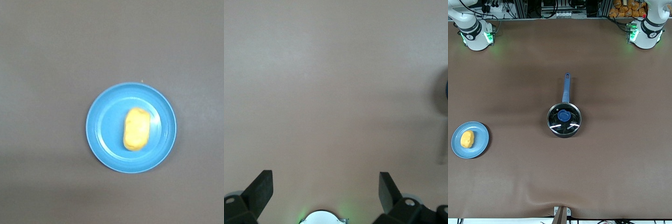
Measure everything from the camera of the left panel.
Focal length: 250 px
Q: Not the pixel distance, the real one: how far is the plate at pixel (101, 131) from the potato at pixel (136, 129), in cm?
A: Straight-line distance, the plate at pixel (101, 131) to the potato at pixel (136, 129): 8.8cm.
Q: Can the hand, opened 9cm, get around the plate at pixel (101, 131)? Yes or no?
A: No.
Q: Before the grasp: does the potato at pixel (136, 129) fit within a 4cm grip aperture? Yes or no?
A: No.
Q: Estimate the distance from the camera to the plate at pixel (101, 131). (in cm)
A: The camera sees the plate at pixel (101, 131) at a depth of 56.2cm.
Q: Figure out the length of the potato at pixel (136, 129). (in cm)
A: The longest measurement of the potato at pixel (136, 129) is around 8.9cm.
